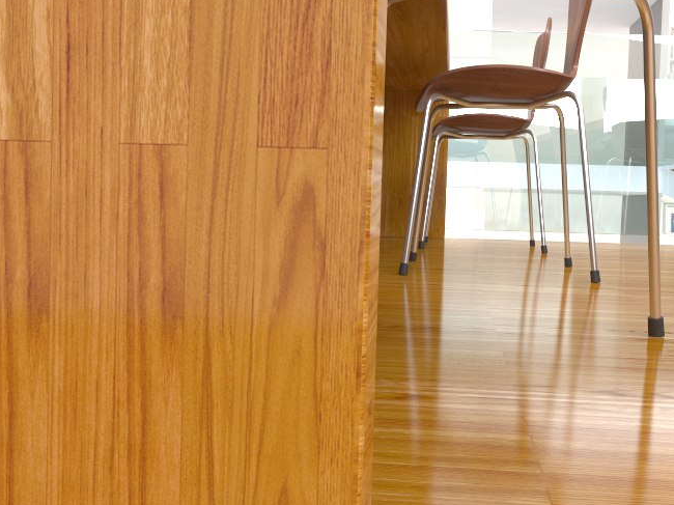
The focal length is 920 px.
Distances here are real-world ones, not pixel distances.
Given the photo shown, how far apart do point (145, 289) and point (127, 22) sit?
0.30ft

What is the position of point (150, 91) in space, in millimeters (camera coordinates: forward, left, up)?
(317, 64, 55)

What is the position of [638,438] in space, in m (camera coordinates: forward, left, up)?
(0.57, -0.19, -0.12)

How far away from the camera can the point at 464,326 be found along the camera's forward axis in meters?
1.06

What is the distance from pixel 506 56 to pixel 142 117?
3340 millimetres

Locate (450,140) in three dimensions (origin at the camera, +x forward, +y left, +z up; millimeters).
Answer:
(3531, -438, 432)

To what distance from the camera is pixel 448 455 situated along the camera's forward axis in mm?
523

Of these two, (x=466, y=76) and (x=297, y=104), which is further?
(x=466, y=76)

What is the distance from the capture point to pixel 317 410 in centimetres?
32

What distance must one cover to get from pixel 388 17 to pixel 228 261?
1.85 m

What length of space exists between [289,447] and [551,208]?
3329mm

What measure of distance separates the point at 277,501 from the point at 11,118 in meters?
0.16

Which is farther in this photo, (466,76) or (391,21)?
(391,21)

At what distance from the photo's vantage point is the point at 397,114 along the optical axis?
3.42 metres

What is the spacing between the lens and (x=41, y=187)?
1.06ft

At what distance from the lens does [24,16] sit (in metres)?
0.32

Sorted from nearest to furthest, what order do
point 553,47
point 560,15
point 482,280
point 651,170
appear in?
point 651,170 → point 482,280 → point 553,47 → point 560,15

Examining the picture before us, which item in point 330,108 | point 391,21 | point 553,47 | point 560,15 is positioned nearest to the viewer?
point 330,108

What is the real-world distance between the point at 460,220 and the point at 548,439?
3014mm

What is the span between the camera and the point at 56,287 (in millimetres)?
325

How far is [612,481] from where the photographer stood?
0.48m

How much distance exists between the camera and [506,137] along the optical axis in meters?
2.83
